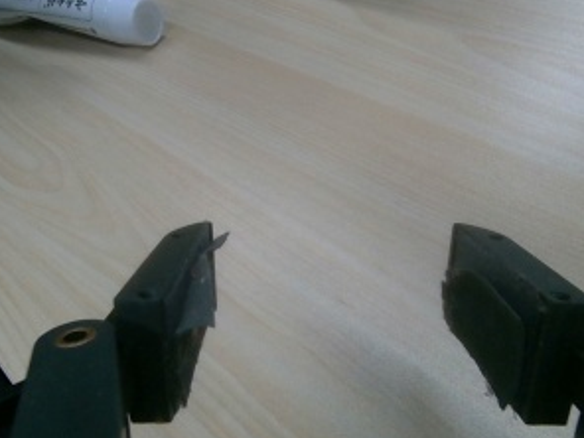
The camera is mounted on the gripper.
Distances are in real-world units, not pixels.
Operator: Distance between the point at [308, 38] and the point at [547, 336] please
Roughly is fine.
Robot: ~0.22 m.
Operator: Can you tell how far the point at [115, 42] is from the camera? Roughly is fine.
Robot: ~0.28 m.
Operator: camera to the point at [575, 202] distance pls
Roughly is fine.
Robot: ~0.16 m.
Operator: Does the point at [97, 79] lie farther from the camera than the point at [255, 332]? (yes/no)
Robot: Yes.
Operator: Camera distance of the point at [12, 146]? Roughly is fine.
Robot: ~0.24 m.
